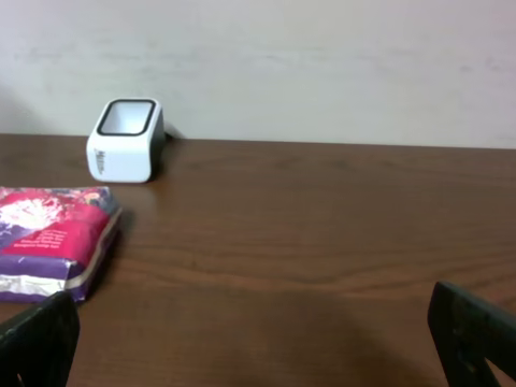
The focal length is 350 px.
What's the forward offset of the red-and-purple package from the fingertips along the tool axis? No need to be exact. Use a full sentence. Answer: The remaining forward travel before the fingers are even with the red-and-purple package is 6 inches.
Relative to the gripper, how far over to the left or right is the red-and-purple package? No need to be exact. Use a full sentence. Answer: Relative to the jaws, the side-to-side position of the red-and-purple package is 7 inches left.
